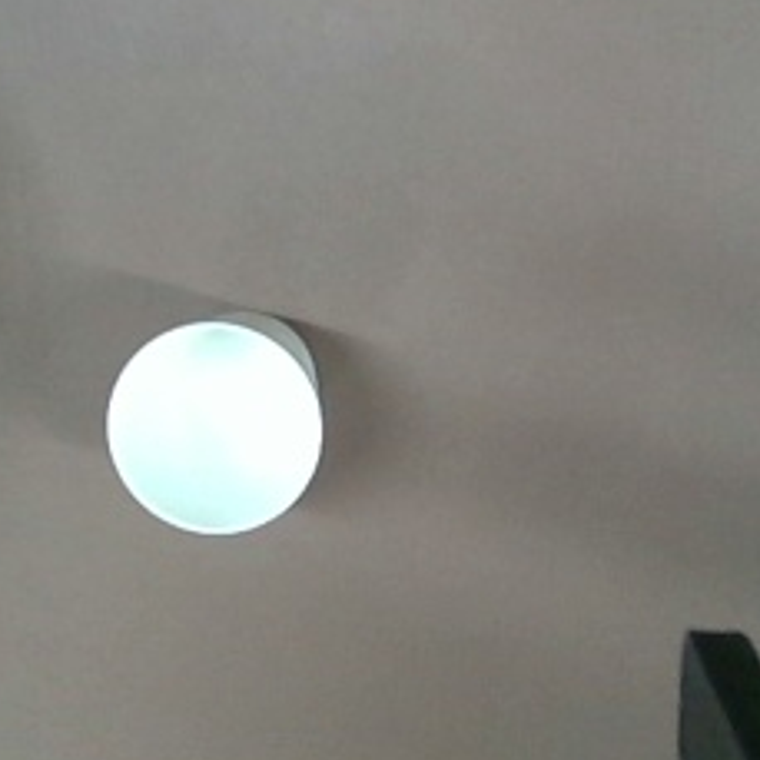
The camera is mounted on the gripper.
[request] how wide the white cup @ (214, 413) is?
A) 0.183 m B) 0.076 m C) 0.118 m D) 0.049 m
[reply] B
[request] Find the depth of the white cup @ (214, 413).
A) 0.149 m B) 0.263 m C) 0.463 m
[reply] C
